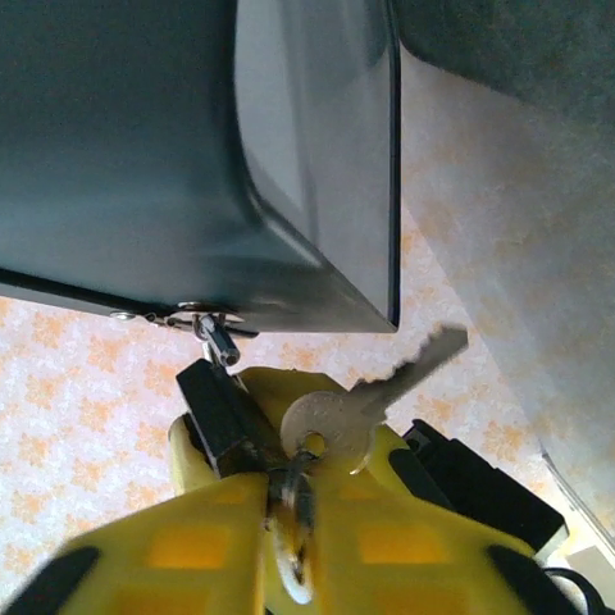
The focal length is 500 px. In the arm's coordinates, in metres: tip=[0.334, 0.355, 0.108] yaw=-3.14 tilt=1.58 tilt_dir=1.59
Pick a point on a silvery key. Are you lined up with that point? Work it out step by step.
Silvery key: pixel (335, 420)
Where the gripper would land if it went straight down: right of the image
Offset right in the image ≈ 0.003 m
Offset up in the image ≈ -0.017 m
Image right, in the arm's axes = (cos(yaw), sin(yaw)) = (cos(-3.14), sin(-3.14)) = (-1.000, -0.002)
Image up, in the arm's axes = (-sin(yaw), cos(yaw)) = (0.002, -1.000)
Move = offset right * image right + offset up * image up = 0.003 * (-1.000, -0.002) + (-0.017) * (0.002, -1.000) = (-0.003, 0.017) m
Goal = tip + move = (0.334, 0.355) + (-0.003, 0.017) = (0.331, 0.372) m
Length of the move = sqrt((-0.003)^2 + 0.017^2) = 0.017 m
Lined up (within 0.02 m)? 0.017 < 0.02, so yes
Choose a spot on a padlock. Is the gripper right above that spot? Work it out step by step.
Padlock: pixel (213, 410)
Where the gripper would land if it went straight down: right of the image
Offset right in the image ≈ -0.011 m
Offset up in the image ≈ -0.020 m
Image right, in the arm's axes = (cos(yaw), sin(yaw)) = (cos(-3.14), sin(-3.14)) = (-1.000, -0.002)
Image up, in the arm's axes = (-sin(yaw), cos(yaw)) = (0.002, -1.000)
Move = offset right * image right + offset up * image up = -0.011 * (-1.000, -0.002) + (-0.020) * (0.002, -1.000) = (0.011, 0.020) m
Goal = tip + move = (0.334, 0.355) + (0.011, 0.020) = (0.345, 0.375) m
Length of the move = sqrt(0.011^2 + 0.020^2) = 0.023 m
Lined up (within 0.02 m)? 0.023 >= 0.02, so no
